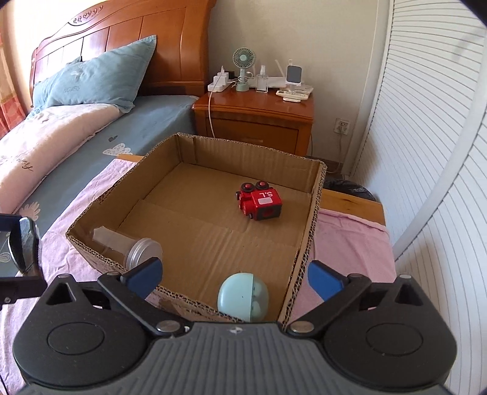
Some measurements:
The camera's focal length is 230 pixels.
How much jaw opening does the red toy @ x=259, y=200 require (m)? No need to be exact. About 0.06 meters.
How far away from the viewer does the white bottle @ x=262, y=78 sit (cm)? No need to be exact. Roughly 90 centimeters from the viewpoint.
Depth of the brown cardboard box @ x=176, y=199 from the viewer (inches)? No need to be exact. Depth: 13 inches.
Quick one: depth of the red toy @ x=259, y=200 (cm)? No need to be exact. I'd estimate 29 centimeters.
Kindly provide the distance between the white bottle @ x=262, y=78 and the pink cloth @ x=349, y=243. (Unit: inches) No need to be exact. Somewhere around 35 inches.
